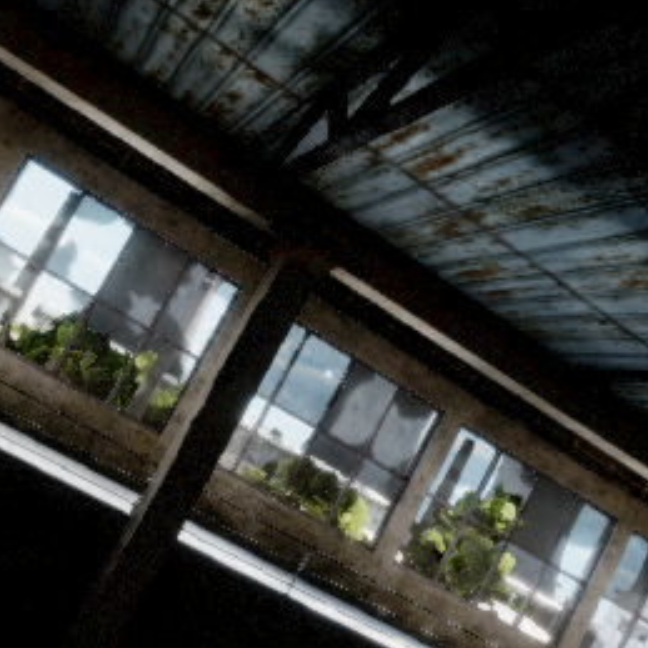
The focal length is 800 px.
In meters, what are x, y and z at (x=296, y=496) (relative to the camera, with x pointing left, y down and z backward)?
(1.18, 6.36, -29.56)

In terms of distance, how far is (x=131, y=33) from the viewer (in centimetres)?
1063

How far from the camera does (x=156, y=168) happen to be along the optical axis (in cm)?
1170

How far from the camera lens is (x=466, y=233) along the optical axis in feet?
38.3

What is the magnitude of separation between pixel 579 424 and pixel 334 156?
5.30 m

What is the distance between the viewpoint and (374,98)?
24.5 feet

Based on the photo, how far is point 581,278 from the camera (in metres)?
11.3

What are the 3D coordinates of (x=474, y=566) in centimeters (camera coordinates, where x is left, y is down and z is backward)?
(-579, 971, -3291)

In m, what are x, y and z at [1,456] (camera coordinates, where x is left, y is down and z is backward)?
(3.71, 1.50, -8.69)

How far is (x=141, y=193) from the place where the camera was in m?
11.7

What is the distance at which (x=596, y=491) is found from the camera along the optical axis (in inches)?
588

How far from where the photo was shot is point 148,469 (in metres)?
11.7

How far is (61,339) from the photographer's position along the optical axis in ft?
83.2
